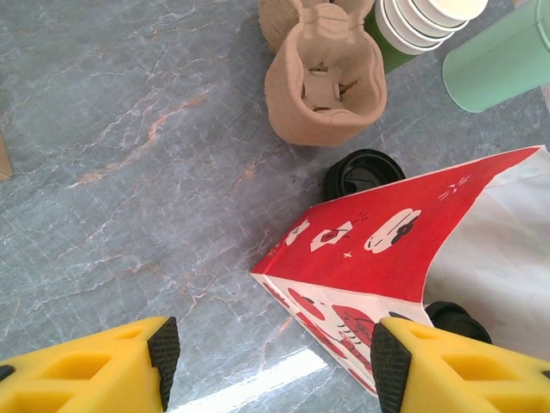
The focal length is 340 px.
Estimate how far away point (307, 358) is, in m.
0.388
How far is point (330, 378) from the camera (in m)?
0.394
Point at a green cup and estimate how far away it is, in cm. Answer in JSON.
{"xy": [499, 64], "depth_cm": 43.6}
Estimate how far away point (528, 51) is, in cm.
40.3
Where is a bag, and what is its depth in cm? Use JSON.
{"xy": [354, 262], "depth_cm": 20.4}
